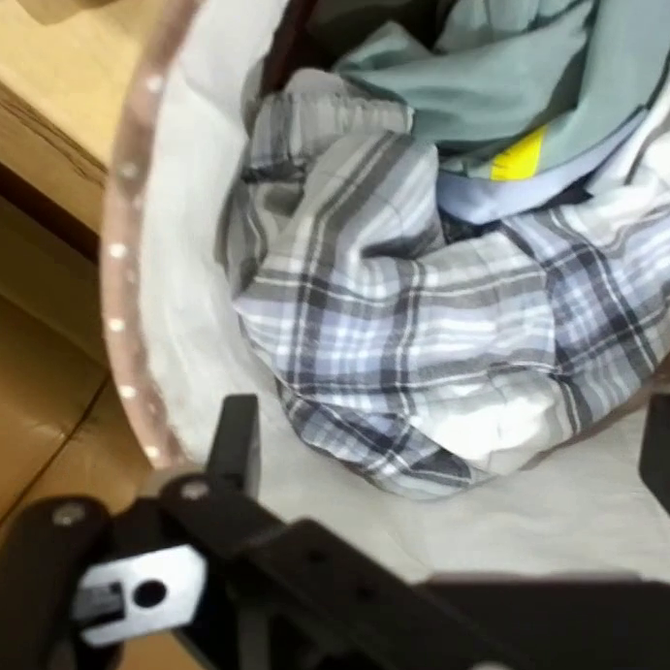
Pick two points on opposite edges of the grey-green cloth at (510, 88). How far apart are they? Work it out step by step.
Physical span ≈ 13.1 cm
Opposite edges: (366, 88), (654, 88)
Span in the image = 654 - 366 = 288 px
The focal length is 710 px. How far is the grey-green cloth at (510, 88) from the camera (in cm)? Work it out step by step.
Depth = focal length × physical span / span in the image = 710 × 13.1 / 288 = 32.3 cm
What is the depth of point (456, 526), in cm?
36.6
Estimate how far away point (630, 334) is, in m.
0.381
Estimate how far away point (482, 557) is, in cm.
34.8
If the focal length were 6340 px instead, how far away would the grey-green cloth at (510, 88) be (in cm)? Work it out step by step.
Depth = focal length × physical span / span in the image = 6340 × 13.1 / 288 = 288.4 cm
